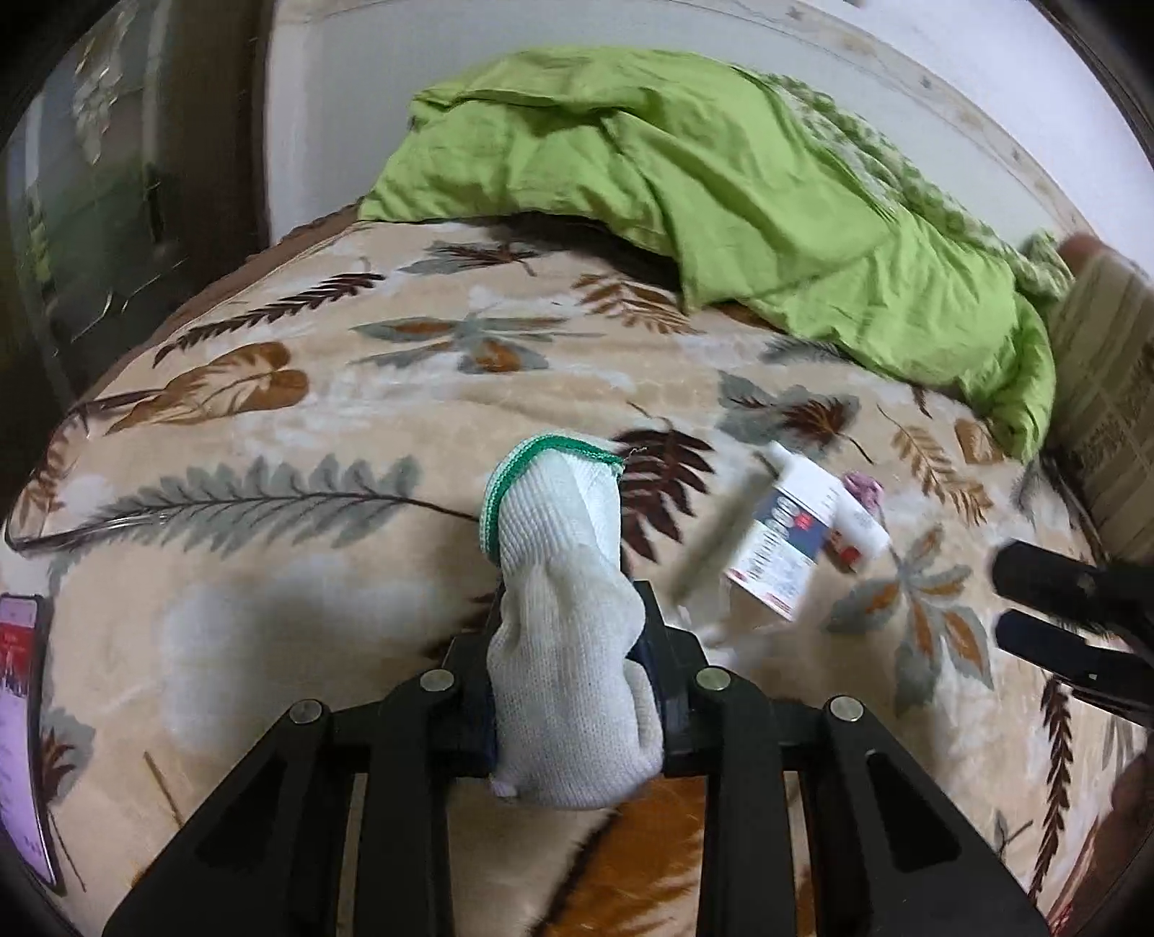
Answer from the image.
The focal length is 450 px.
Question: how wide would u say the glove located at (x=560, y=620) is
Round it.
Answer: 3 cm.

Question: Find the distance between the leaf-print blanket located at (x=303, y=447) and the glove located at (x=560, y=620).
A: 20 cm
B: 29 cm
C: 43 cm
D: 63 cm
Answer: A

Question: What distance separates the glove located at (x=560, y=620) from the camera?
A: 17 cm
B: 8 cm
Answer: B

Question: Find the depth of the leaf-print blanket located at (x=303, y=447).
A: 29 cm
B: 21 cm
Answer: B

